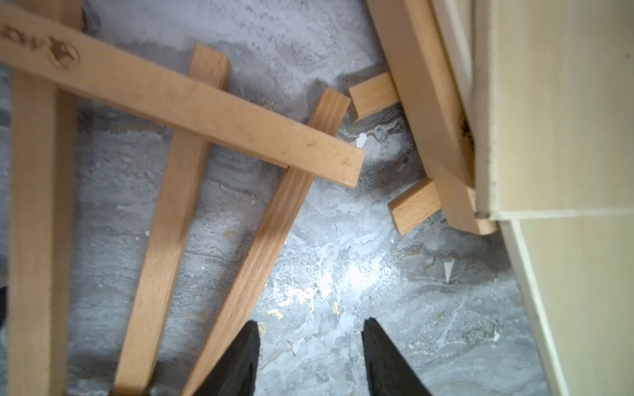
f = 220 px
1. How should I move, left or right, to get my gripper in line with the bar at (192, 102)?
Left
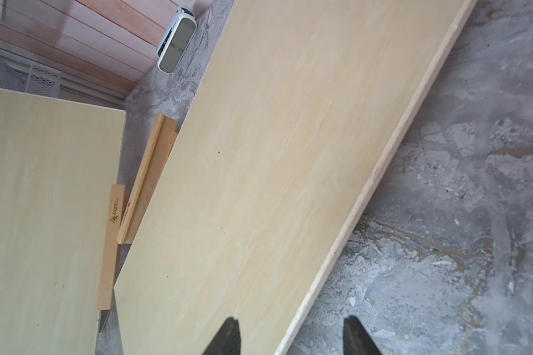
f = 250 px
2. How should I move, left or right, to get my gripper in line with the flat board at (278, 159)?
Left
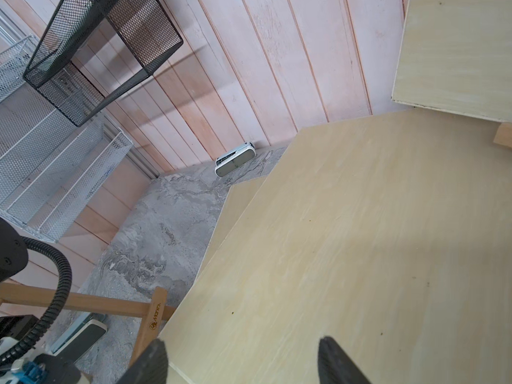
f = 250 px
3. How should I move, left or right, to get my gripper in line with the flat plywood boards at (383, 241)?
Right
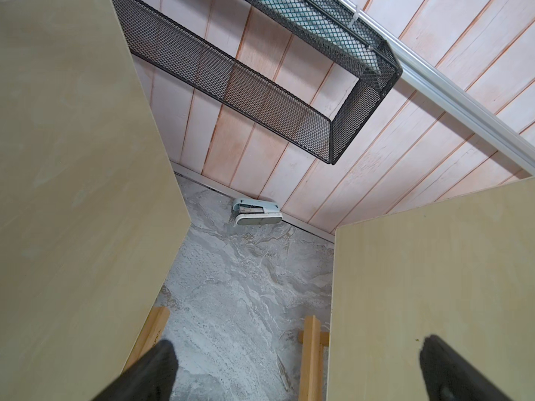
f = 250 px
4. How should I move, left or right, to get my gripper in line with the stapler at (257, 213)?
Left
